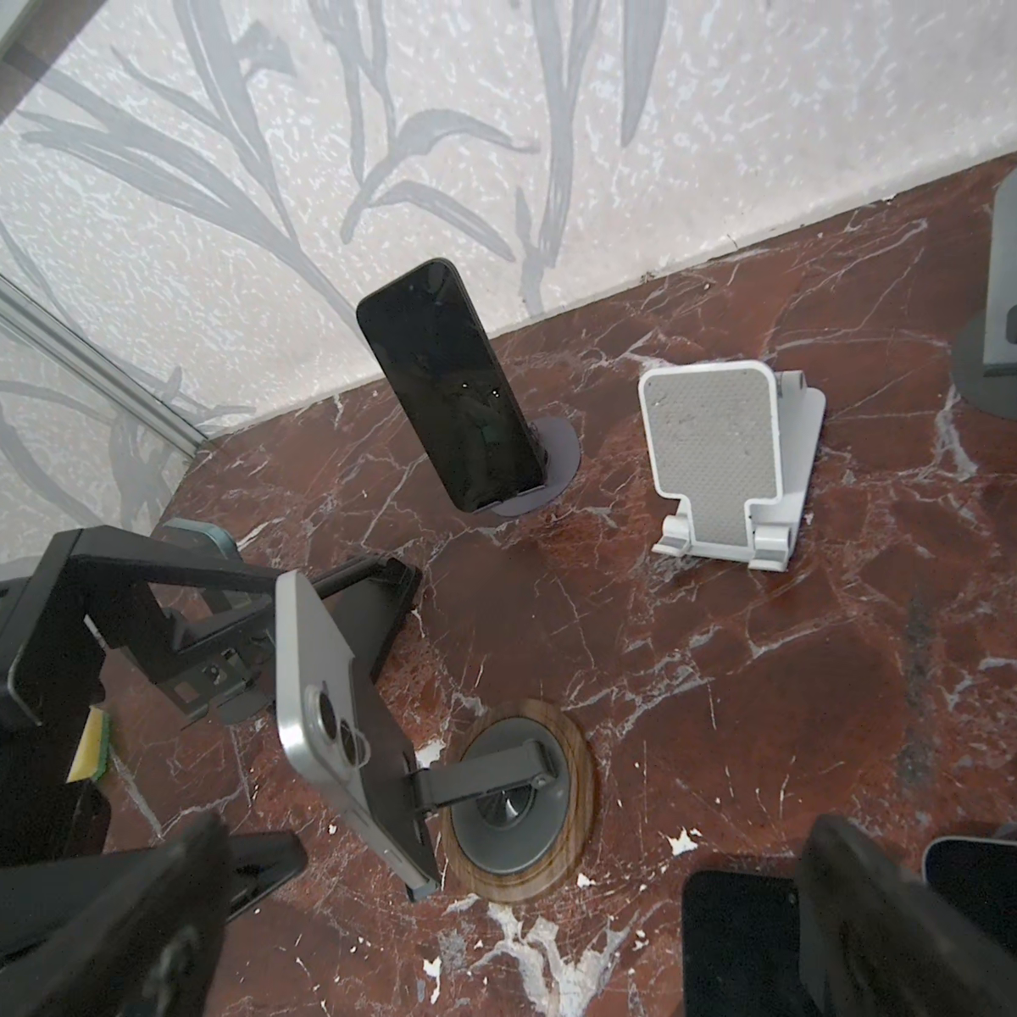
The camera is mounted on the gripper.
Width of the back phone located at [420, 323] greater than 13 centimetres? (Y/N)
N.
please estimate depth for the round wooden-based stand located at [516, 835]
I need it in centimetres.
28.6 centimetres.
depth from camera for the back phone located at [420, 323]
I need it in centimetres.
34.5 centimetres.
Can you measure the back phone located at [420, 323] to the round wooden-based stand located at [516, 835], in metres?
0.270 metres.
